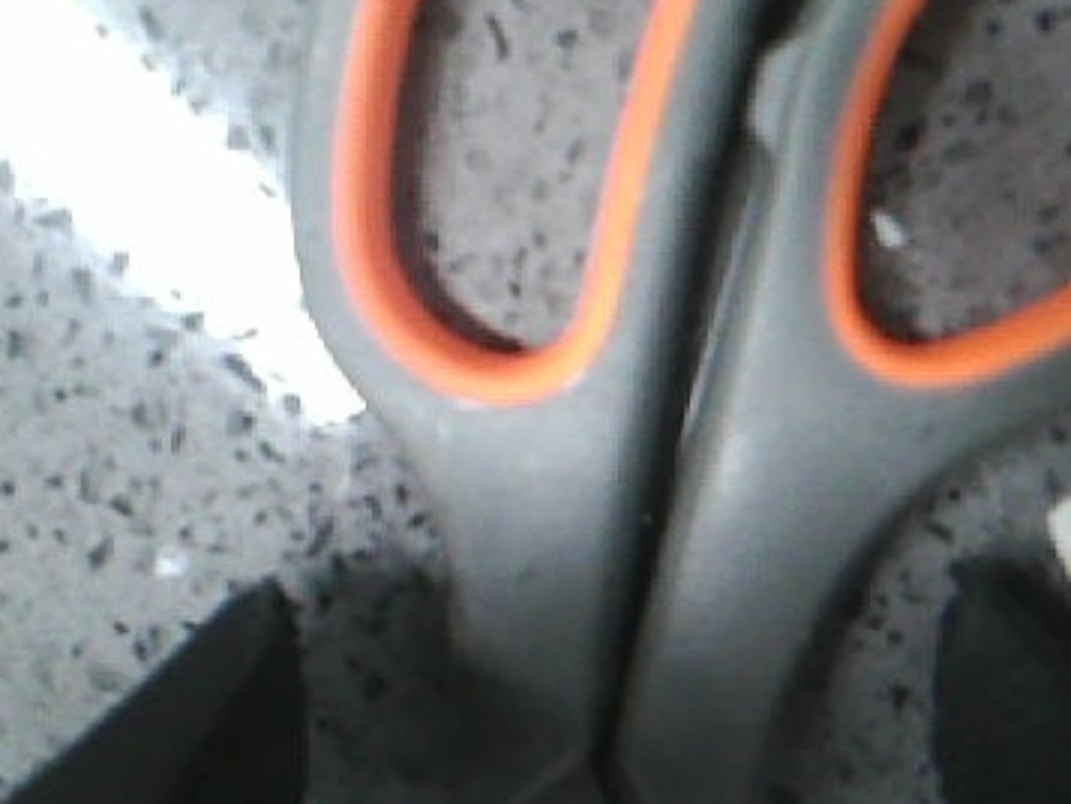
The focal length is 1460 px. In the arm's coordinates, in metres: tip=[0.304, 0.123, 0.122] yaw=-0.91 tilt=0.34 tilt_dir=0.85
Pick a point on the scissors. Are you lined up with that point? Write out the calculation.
Scissors: at (664, 499)
Spot straight below the gripper: (648, 676)
Offset right in the picture ≈ 0.001 m
Offset up in the picture ≈ 0.014 m
Picture right, in the arm's axes = (cos(yaw), sin(yaw)) = (cos(-0.91), sin(-0.91)) = (0.614, -0.790)
Picture up, in the arm's axes = (-sin(yaw), cos(yaw)) = (0.790, 0.614)
Move = offset right × picture right + offset up × picture up = 0.001 × (0.614, -0.790) + 0.014 × (0.790, 0.614) = (0.012, 0.008) m
New position = tip + move = (0.304, 0.123) + (0.012, 0.008) = (0.316, 0.131) m
Distance to move = √(0.012² + 0.008²) = 0.014 m
Lined up (within 0.02 m)? 0.014 < 0.02, so yes
